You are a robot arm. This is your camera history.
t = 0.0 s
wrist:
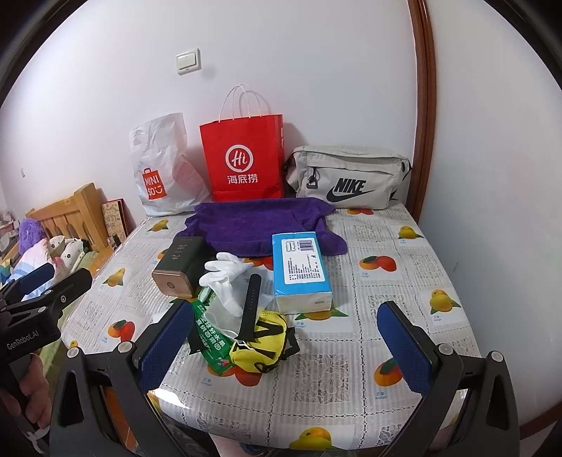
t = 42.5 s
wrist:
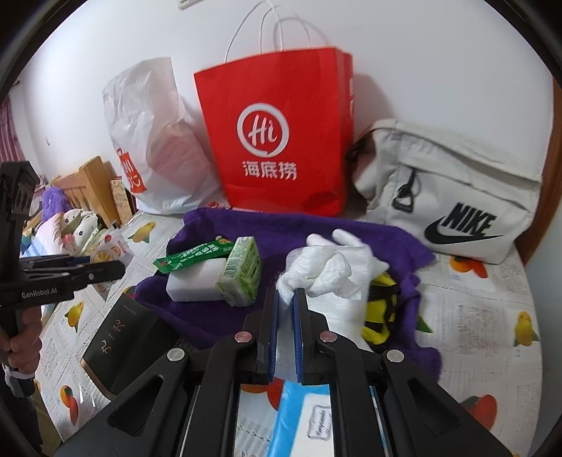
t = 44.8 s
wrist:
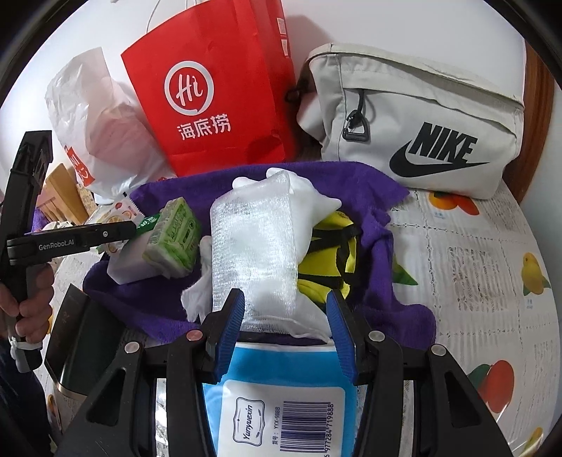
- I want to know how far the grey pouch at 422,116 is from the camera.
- Its depth is about 175 millimeters.
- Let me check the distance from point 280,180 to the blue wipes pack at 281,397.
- About 130 millimeters, straight-line.
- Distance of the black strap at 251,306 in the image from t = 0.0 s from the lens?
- The depth is 337 millimeters.
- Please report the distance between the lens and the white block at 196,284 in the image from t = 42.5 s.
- 248 millimeters, roughly.
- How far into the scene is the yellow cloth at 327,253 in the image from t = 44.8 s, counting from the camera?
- I'd say 174 millimeters.
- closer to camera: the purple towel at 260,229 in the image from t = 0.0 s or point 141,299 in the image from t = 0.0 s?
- Point 141,299 in the image from t = 0.0 s, it seems.
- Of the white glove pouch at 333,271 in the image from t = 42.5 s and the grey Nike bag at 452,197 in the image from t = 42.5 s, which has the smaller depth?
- Pretty sure it's the white glove pouch.
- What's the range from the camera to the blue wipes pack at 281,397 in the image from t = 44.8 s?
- 88 millimeters.
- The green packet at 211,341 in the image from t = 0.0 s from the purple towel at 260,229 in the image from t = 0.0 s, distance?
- Roughly 329 millimeters.
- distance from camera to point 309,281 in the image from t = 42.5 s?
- Somewhere near 121 millimeters.
